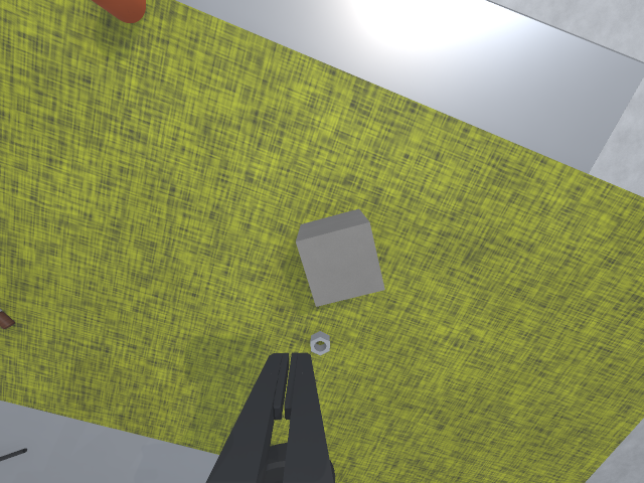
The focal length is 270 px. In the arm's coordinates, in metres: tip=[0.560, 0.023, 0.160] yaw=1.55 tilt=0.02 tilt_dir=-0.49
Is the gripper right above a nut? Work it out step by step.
Nut: at (322, 347)
Spot straight below the gripper: (304, 266)
Gap right in the picture ≈ 0.011 m
Gap up in the picture ≈ -0.092 m
Picture right, in the arm's axes = (cos(yaw), sin(yaw)) = (cos(1.55), sin(1.55)) = (0.021, 1.000)
Picture up, in the arm's axes = (-sin(yaw), cos(yaw)) = (-1.000, 0.021)
Move = gap right · picture right + gap up · picture up = 0.011 · (0.021, 1.000) + (-0.092) · (-1.000, 0.021) = (0.092, 0.009) m
New position = tip + move = (0.560, 0.023) + (0.092, 0.009) = (0.652, 0.032) m
Length of the move = √(0.092² + 0.009²) = 0.092 m
Lined up (within 0.02 m)? 0.092 ≥ 0.02, so no
